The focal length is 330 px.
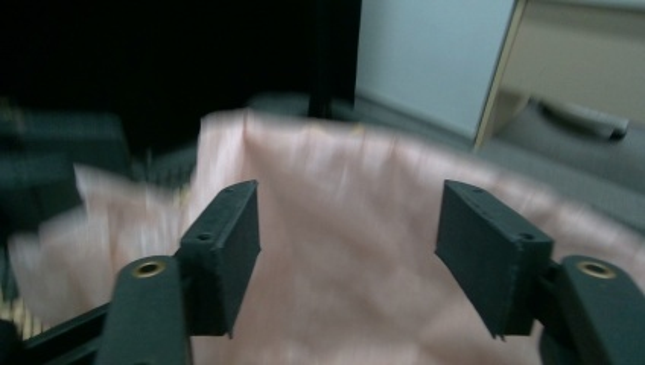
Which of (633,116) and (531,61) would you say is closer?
(633,116)

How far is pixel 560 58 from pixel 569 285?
1.476 metres

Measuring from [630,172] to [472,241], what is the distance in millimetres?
1858

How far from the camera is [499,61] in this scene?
1.328 metres

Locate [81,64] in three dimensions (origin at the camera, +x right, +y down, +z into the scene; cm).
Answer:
(-78.2, -38.3, 106.7)

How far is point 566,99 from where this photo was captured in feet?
4.081

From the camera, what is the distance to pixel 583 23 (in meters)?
1.096

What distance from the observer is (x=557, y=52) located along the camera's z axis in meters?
1.189

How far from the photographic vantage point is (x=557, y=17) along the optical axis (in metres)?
1.138

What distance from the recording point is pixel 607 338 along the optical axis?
0.048 metres

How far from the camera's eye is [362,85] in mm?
1906

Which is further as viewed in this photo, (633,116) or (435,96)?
(435,96)

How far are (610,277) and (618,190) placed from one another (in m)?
1.725

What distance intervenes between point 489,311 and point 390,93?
1823 mm

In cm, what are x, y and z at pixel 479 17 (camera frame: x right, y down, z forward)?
(62.2, -64.8, 129.0)

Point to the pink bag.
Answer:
[350,175]

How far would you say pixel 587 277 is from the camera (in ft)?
0.201

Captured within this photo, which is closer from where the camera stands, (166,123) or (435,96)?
(166,123)
